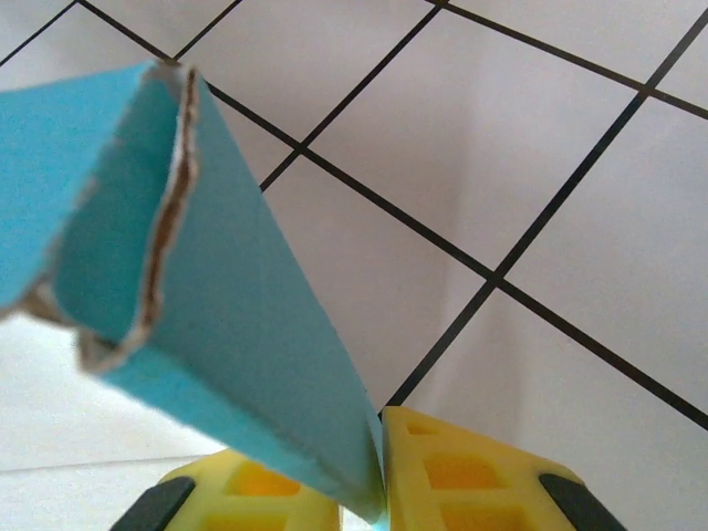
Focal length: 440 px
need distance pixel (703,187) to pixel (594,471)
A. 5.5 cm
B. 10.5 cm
B. 10.5 cm
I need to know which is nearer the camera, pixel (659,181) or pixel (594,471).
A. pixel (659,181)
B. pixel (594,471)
B. pixel (594,471)
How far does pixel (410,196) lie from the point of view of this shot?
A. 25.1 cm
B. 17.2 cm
B. 17.2 cm
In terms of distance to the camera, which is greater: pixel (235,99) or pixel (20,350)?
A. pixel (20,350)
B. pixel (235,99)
B. pixel (235,99)
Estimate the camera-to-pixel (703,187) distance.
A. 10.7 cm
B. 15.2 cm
B. 15.2 cm
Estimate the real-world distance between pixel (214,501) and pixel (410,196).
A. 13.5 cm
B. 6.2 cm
A. 13.5 cm
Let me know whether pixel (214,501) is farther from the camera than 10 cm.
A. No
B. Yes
A. No
